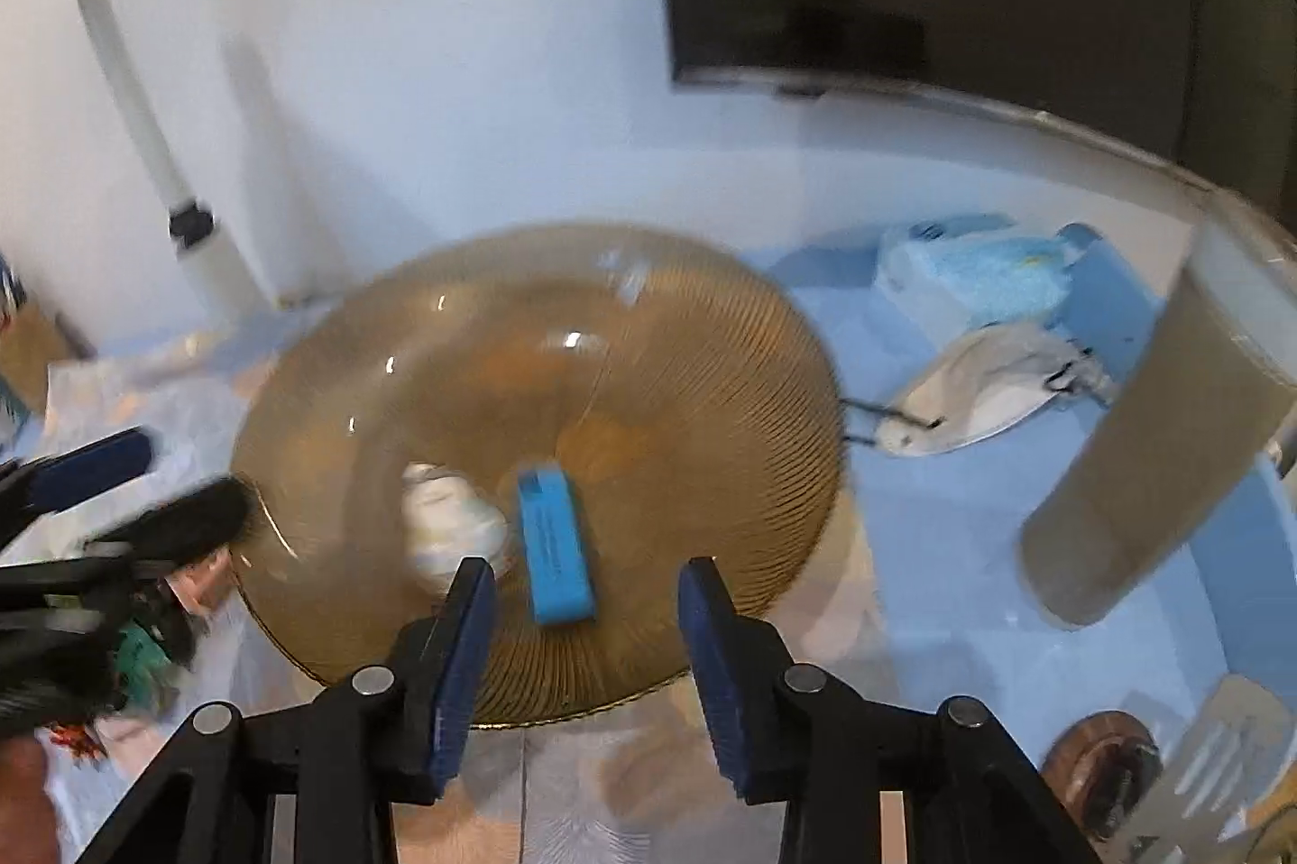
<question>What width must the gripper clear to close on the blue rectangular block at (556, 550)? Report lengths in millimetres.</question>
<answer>27 mm</answer>
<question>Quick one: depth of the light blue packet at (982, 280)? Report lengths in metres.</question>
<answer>0.287 m</answer>
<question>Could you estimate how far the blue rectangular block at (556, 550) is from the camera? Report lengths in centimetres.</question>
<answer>23.7 cm</answer>
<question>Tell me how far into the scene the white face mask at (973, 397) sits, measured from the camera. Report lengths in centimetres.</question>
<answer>26.1 cm</answer>
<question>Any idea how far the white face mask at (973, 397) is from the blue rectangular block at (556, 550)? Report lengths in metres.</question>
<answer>0.247 m</answer>
